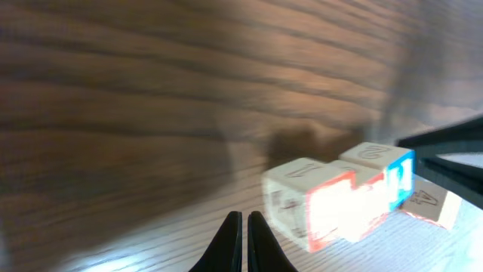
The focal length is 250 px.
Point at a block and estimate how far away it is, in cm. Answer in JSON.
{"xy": [307, 186], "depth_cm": 10.2}
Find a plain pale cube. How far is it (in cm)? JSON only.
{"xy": [433, 204], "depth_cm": 19.9}
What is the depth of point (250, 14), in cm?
10.7
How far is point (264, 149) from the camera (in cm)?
12.1
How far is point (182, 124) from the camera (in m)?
0.097
